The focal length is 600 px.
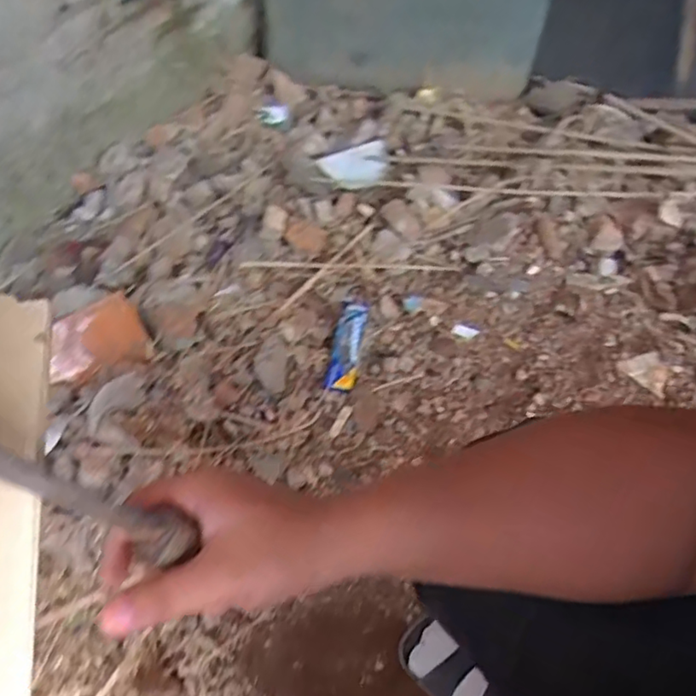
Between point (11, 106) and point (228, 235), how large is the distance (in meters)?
0.457

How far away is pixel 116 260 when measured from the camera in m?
1.110

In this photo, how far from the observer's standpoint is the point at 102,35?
1.276m

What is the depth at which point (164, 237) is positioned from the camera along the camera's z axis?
120.9 cm

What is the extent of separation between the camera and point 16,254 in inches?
49.57

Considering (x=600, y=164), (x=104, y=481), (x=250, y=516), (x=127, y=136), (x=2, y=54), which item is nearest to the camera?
(x=250, y=516)

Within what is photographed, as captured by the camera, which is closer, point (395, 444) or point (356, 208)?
point (395, 444)

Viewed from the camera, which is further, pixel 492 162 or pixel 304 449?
pixel 492 162

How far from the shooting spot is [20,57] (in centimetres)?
110.2

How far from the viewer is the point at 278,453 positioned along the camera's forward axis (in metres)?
0.919

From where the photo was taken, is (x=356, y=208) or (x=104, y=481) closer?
(x=104, y=481)

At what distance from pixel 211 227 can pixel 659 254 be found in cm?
87.9

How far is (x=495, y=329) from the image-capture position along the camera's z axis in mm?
1042

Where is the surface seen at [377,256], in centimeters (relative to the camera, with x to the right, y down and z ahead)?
(5.6, -17.5, 114.0)

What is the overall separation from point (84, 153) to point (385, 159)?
0.647 metres

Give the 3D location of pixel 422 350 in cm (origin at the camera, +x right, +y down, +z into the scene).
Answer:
(12.8, 0.5, 102.5)

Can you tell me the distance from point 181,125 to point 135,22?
241 millimetres

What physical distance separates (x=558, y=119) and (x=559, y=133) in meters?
0.035

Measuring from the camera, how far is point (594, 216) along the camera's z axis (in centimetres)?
114.1

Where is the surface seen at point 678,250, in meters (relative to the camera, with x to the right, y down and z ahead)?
(0.598, -0.177, 1.083)

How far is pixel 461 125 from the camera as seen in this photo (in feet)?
4.633

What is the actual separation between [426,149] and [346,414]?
2.284 feet

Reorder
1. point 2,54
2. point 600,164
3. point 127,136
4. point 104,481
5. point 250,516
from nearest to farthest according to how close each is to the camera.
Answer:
point 250,516 < point 104,481 < point 2,54 < point 600,164 < point 127,136
